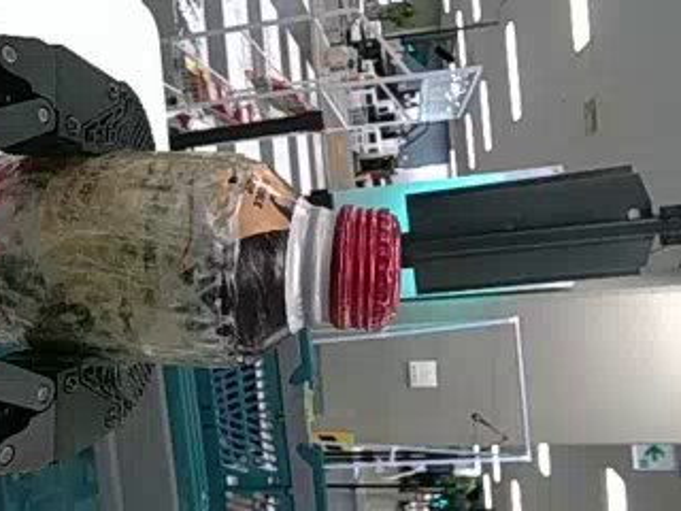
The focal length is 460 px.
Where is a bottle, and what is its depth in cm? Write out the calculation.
Position in the image: (128, 256)
Endpoints: (169, 154), (169, 363)
Size in pixels = 363 - 154 = 209 px
True size ≈ 6.2 cm
Distance from the camera = focal length · true size / size in pixels = 460 · 6.2 / 209 = 13.6 cm
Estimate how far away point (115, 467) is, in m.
0.27
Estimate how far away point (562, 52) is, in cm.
411.4
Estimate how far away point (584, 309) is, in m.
2.06
